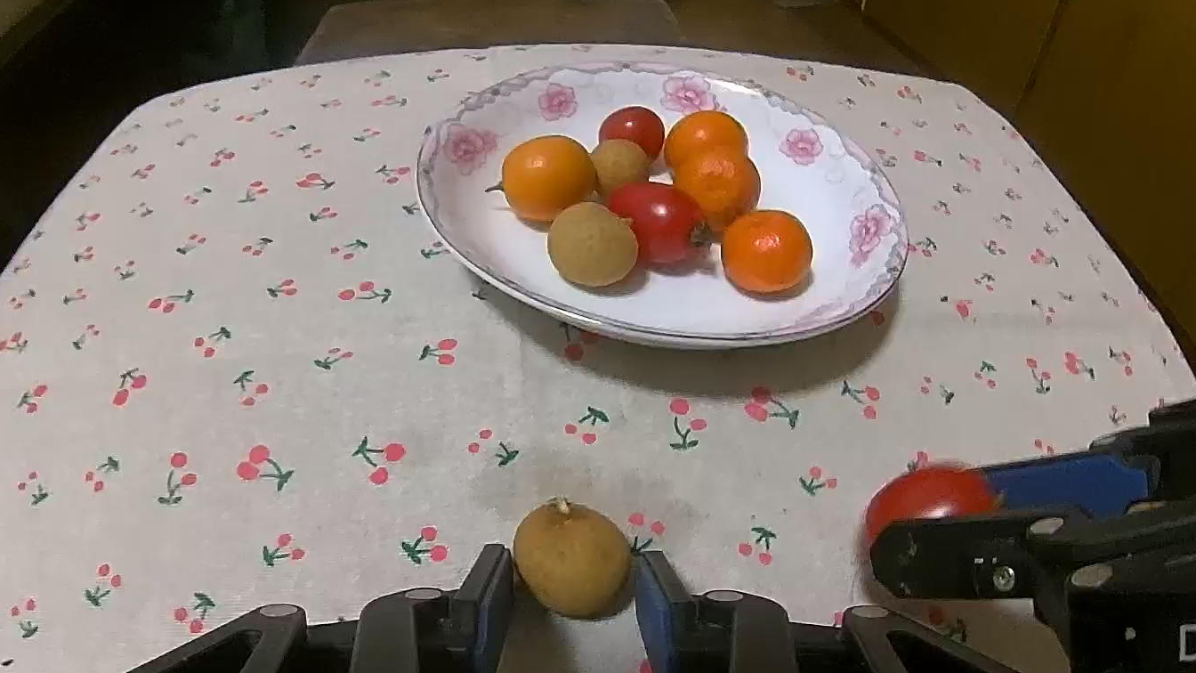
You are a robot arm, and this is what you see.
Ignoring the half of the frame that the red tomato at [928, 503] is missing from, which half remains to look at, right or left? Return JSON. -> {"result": "right"}
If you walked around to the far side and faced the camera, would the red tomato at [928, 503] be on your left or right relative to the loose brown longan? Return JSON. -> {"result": "left"}
